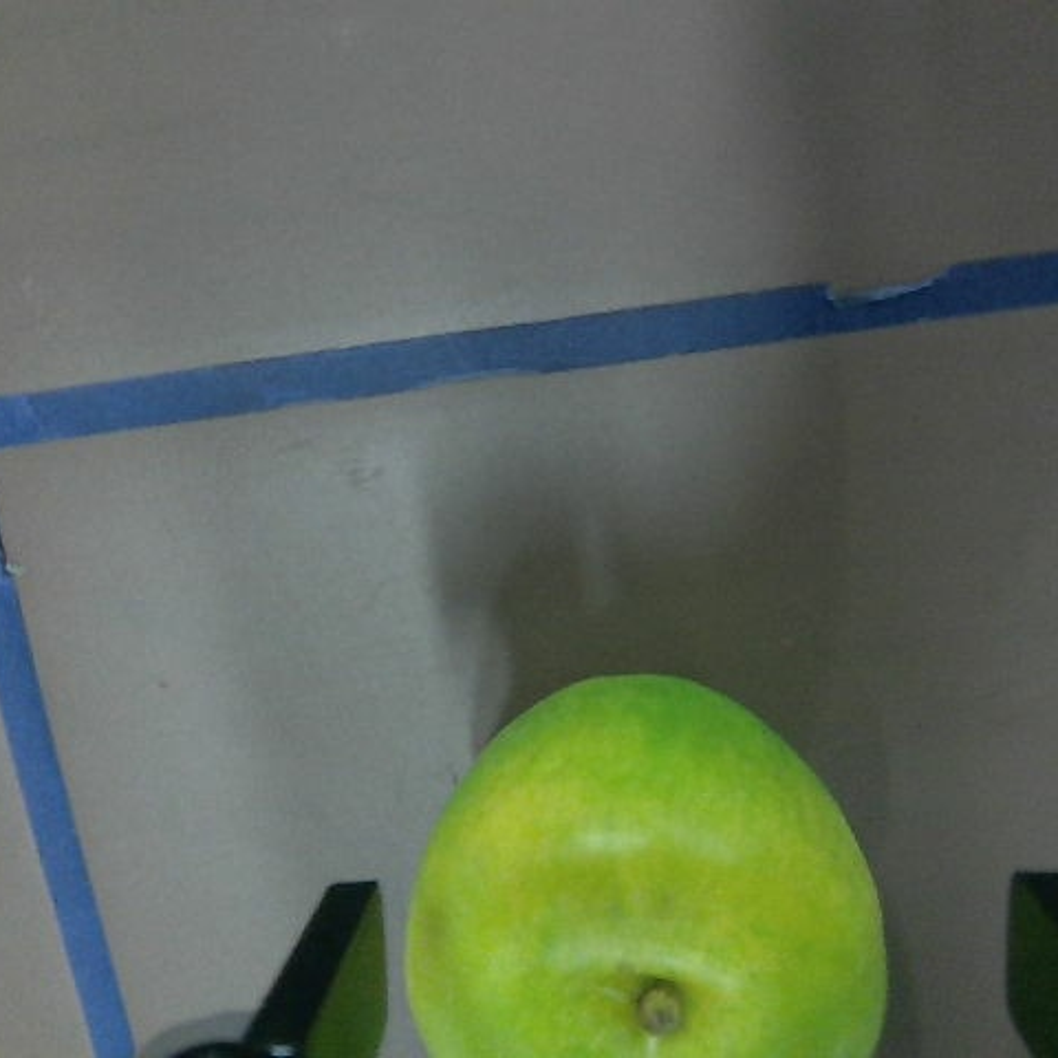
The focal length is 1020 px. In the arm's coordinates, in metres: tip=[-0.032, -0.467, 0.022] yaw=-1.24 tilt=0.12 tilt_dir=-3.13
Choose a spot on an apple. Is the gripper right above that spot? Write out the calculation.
Apple: pixel (646, 882)
Where the gripper would land: (688, 898)
Error right in the picture ≈ -0.007 m
Error up in the picture ≈ 0.014 m
Picture right, in the arm's axes = (cos(yaw), sin(yaw)) = (cos(-1.24), sin(-1.24)) = (0.325, -0.946)
Picture up, in the arm's axes = (-sin(yaw), cos(yaw)) = (0.946, 0.325)
Move = error right · picture right + error up · picture up = -0.007 · (0.325, -0.946) + 0.014 · (0.946, 0.325) = (0.011, 0.011) m
New position = tip + move = (-0.032, -0.467) + (0.011, 0.011) = (-0.021, -0.456) m
Length of the move = √(0.011² + 0.011²) = 0.016 m
Lined up (within 0.02 m)? 0.016 < 0.02, so yes
